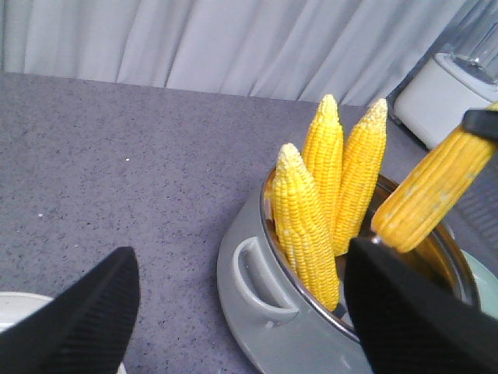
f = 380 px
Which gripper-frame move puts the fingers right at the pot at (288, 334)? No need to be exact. About 0.04 metres right, 0.17 metres down and 0.14 metres forward.
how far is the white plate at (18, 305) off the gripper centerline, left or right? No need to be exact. Just about 0.18 metres left.
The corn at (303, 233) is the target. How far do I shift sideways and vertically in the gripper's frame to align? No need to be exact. The alignment correction needed for the corn at (303, 233) in the gripper's frame is 0.06 metres right and 0.10 metres down.
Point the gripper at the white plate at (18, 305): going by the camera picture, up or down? Down.
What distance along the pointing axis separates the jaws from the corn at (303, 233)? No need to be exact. The corn at (303, 233): 0.18 metres.
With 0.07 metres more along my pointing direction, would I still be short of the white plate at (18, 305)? Yes
